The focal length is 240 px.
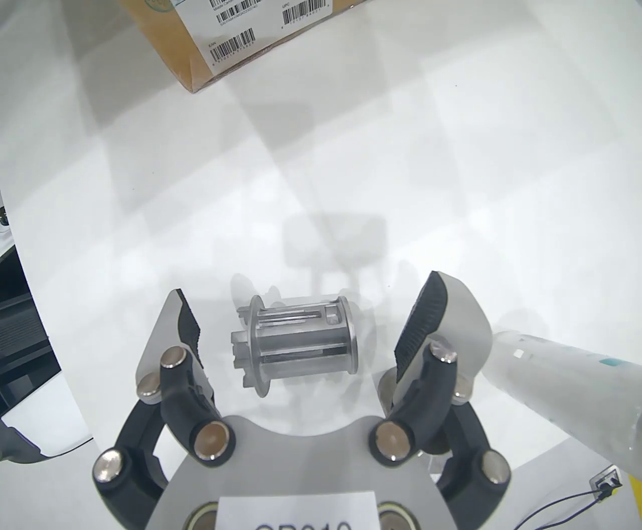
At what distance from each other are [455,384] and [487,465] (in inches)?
0.84

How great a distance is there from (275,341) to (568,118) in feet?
0.83

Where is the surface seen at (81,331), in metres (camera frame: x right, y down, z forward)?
(-0.188, 0.056, 0.186)

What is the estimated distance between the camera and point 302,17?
161 mm

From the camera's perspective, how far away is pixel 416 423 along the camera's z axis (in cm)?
6.2

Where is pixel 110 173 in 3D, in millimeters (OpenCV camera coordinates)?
(-165, -71, 188)

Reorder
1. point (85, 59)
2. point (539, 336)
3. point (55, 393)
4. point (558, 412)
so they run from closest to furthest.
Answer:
1. point (558, 412)
2. point (539, 336)
3. point (85, 59)
4. point (55, 393)

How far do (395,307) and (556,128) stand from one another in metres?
0.18

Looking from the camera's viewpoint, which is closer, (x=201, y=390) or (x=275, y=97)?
(x=201, y=390)

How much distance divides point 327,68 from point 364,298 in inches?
6.76

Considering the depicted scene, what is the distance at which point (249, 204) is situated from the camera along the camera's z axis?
0.580 ft

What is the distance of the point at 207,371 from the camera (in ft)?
0.58

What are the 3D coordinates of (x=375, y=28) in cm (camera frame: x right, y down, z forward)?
(4.6, -17.5, 17.0)

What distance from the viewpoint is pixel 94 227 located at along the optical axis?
0.616ft

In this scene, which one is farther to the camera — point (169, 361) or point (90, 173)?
point (90, 173)

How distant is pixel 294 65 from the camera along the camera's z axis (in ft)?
0.57

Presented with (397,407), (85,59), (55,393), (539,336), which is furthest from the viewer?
(55,393)

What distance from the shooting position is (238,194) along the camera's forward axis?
178mm

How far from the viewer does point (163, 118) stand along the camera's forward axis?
0.18 metres

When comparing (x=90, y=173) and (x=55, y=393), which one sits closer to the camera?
(x=90, y=173)

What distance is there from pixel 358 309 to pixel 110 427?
0.713 feet

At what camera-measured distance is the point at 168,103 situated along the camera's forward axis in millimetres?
185

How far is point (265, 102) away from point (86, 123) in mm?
159
